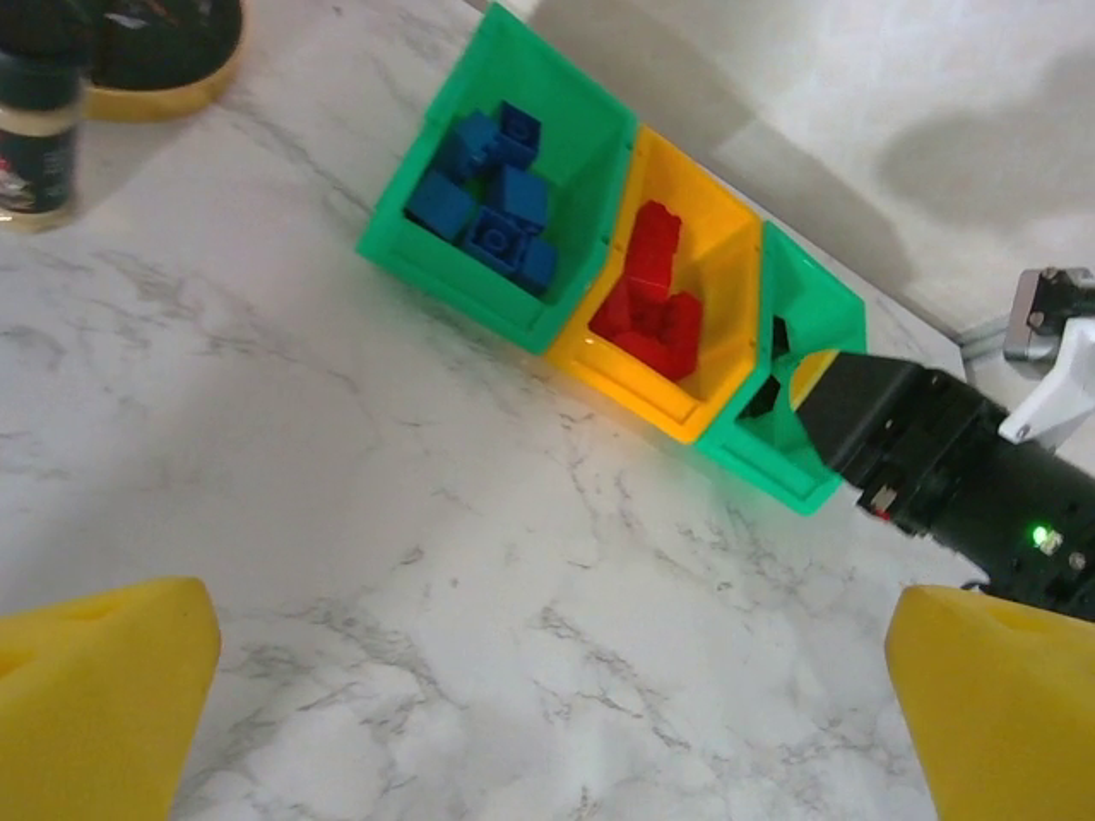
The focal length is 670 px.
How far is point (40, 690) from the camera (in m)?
0.065
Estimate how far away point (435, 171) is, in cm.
39.5
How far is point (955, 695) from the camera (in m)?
0.080
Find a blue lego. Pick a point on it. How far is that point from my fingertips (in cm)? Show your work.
Where the fingertips would meet: at (552, 616), depth ≈ 9.5 cm
Blue lego: at (519, 192), depth ≈ 42.4 cm
Ahead = object depth - fingertip depth = 42.4 - 9.5 = 32.9 cm
Right of the fingertips ≈ -1.7 cm
Down from the fingertips ≈ -16.6 cm
Distance = sqrt(ahead^2 + right^2 + down^2) = sqrt(32.9^2 + (-1.7)^2 + (-16.6)^2) = 36.9 cm
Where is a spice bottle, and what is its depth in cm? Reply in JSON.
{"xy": [40, 84], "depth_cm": 22.7}
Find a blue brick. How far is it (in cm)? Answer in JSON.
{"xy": [438, 204], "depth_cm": 38.5}
